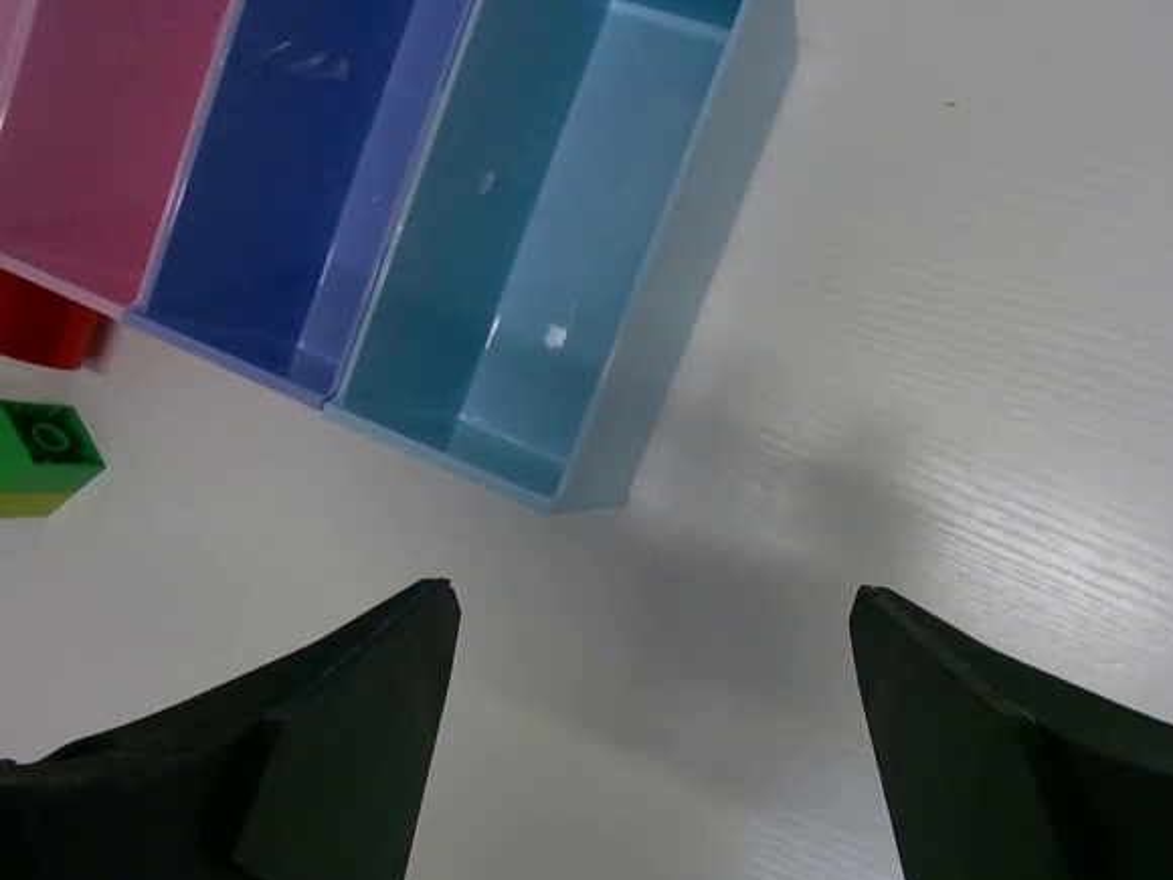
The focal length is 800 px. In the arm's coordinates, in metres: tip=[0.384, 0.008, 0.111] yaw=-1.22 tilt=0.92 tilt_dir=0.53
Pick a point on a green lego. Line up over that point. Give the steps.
Green lego: pixel (51, 460)
Spot straight below the gripper: (734, 573)
Error right in the image ≈ -0.271 m
Error up in the image ≈ 0.044 m
Image right, in the arm's axes = (cos(yaw), sin(yaw)) = (cos(-1.22), sin(-1.22)) = (0.344, -0.939)
Image up, in the arm's axes = (-sin(yaw), cos(yaw)) = (0.939, 0.344)
Move = error right * image right + error up * image up = -0.271 * (0.344, -0.939) + 0.044 * (0.939, 0.344) = (-0.052, 0.270) m
Target = tip + move = (0.384, 0.008) + (-0.052, 0.270) = (0.332, 0.278) m
Distance to move = sqrt((-0.052)^2 + 0.270^2) = 0.275 m
Lined up before the move (within 0.02 m)? 0.275 >= 0.02, so no
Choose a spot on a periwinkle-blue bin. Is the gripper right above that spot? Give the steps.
Periwinkle-blue bin: pixel (320, 110)
Spot straight below the gripper: (734, 573)
Error right in the image ≈ -0.136 m
Error up in the image ≈ 0.160 m
Image right, in the arm's axes = (cos(yaw), sin(yaw)) = (cos(-1.22), sin(-1.22)) = (0.344, -0.939)
Image up, in the arm's axes = (-sin(yaw), cos(yaw)) = (0.939, 0.344)
Move = error right * image right + error up * image up = -0.136 * (0.344, -0.939) + 0.160 * (0.939, 0.344) = (0.103, 0.183) m
Target = tip + move = (0.384, 0.008) + (0.103, 0.183) = (0.487, 0.191) m
Distance to move = sqrt(0.103^2 + 0.183^2) = 0.210 m
Lined up (within 0.02 m)? 0.210 >= 0.02, so no
